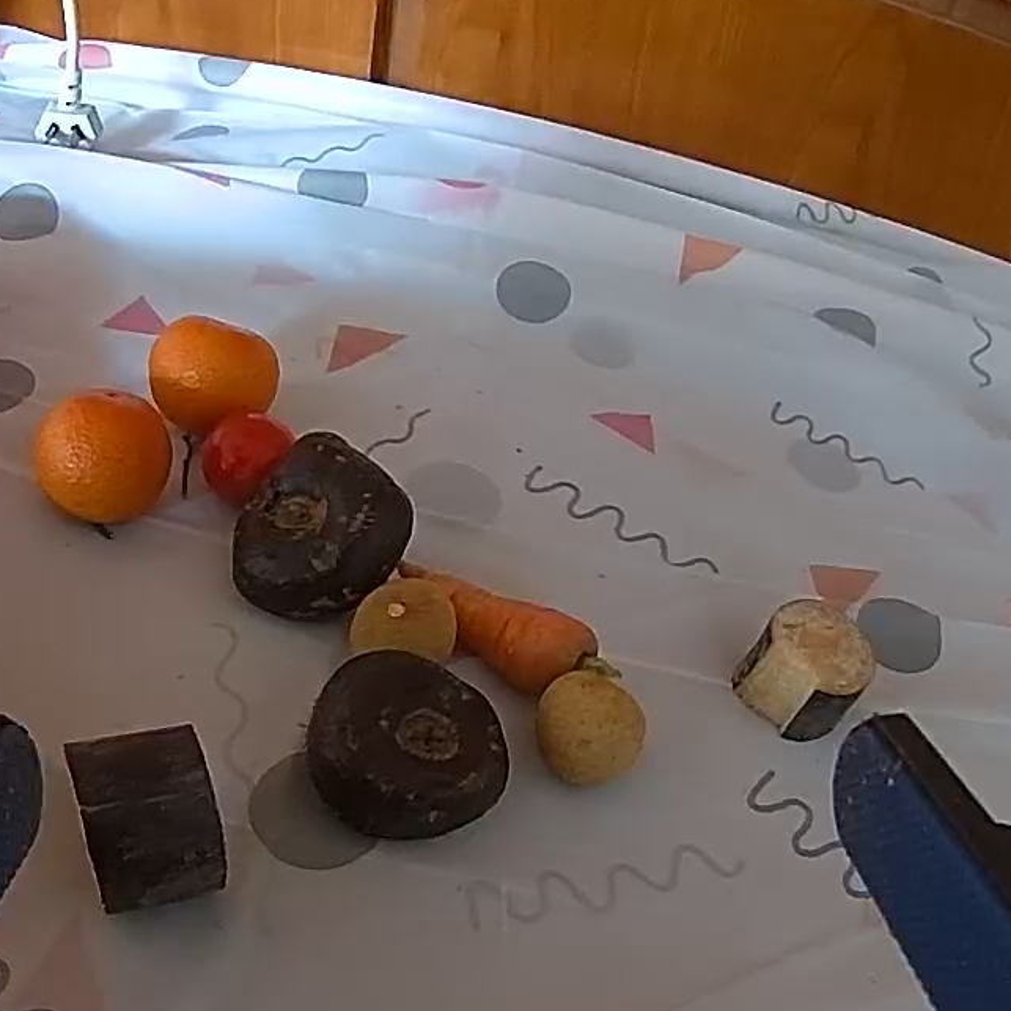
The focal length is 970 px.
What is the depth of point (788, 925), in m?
0.19
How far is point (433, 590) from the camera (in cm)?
23.9
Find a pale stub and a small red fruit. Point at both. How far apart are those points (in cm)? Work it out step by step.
Pale stub: at (804, 669), depth ≈ 23.2 cm
Small red fruit: at (246, 456), depth ≈ 27.0 cm
Offset across the image ≈ 15.8 cm
Depth offset = 27.0 - 23.2 = 3.8 cm
Distance = √(offset across the image² + depth offset²) = √(15.8² + 3.8²) = 16.3 cm
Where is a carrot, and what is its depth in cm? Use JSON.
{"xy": [524, 634], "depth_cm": 23.8}
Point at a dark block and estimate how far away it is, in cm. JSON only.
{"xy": [147, 815], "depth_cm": 16.3}
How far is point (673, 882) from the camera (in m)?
0.20
